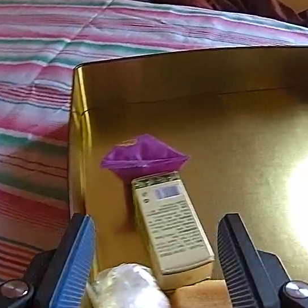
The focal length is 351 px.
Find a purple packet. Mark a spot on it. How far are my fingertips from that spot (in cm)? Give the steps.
Where the fingertips would meet: at (154, 219), depth ≈ 13.1 cm
Purple packet: at (144, 157), depth ≈ 23.4 cm
Forward = object depth − fingertip depth = 23.4 − 13.1 = 10.3 cm
Right of the fingertips ≈ -0.7 cm
Down from the fingertips ≈ -1.5 cm
Straight-line distance = √(forward² + right² + down²) = √(10.3² + (-0.7)² + (-1.5)²) = 10.4 cm
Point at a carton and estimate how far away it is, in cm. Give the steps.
Pixel: (171, 230)
Edges: (143, 238), (199, 220)
Size in pixels = √((199 − 143)² + (238 − 220)²) = 59 px
Physical size ≈ 3.3 cm
Distance from the camera = focal length × physical size ÷ size in pixels = 351 × 3.3 ÷ 59 = 19.6 cm
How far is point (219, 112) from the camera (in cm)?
33.2
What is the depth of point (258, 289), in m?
0.073
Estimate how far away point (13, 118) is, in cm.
32.7
